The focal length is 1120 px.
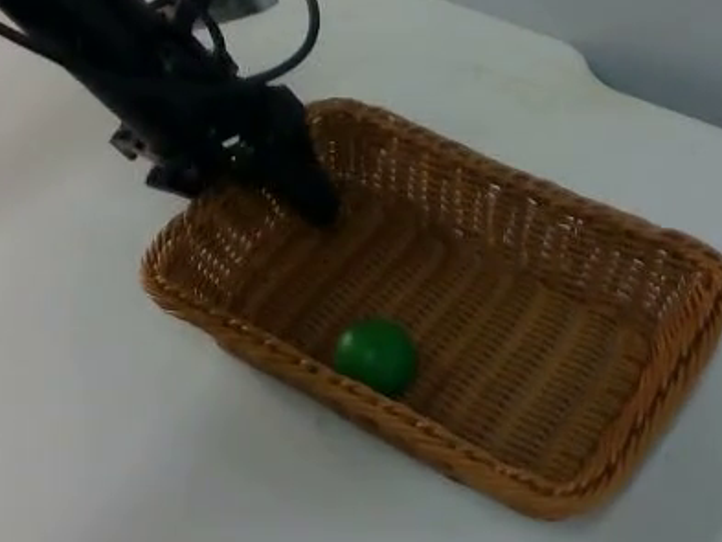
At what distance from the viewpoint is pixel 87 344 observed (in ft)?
2.226

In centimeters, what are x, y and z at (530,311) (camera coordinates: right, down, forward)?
(9.9, 2.4, 65.5)

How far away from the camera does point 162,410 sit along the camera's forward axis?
2.096ft

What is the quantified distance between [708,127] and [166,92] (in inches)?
14.77

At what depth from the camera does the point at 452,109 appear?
79.8 centimetres

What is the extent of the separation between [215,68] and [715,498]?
1.133 ft

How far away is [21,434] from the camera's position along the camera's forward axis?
637mm

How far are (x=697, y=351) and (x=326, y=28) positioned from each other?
1.445ft

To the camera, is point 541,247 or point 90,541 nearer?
point 90,541

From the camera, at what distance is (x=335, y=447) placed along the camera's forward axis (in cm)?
60.9

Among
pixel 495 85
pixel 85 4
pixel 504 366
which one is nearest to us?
pixel 85 4

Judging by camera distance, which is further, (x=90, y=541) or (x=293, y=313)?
(x=293, y=313)

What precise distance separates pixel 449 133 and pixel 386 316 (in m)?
0.177

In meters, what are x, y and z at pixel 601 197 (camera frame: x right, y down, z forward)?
(0.155, -0.047, 0.723)

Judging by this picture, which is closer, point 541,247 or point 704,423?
point 704,423

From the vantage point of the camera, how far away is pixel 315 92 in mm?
827

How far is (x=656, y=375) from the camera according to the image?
1.832 ft

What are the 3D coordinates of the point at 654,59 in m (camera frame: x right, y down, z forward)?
(0.208, -0.149, 0.802)

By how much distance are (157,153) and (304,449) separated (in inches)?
7.11

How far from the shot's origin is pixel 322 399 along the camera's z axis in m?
0.625

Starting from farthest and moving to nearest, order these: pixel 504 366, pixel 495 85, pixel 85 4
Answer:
pixel 495 85
pixel 504 366
pixel 85 4

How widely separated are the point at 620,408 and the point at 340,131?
250 mm

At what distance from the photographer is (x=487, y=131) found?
0.779 m
